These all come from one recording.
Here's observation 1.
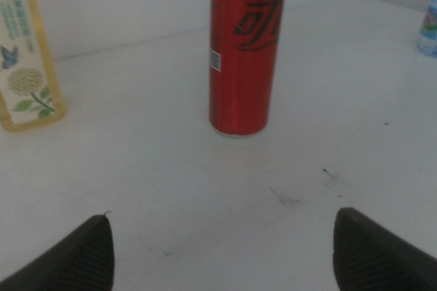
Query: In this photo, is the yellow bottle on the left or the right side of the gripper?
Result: Left.
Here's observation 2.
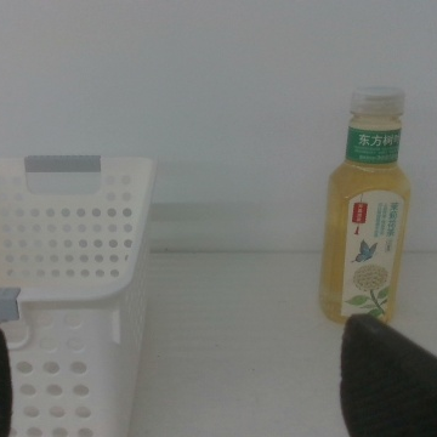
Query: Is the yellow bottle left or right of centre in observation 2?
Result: Right.
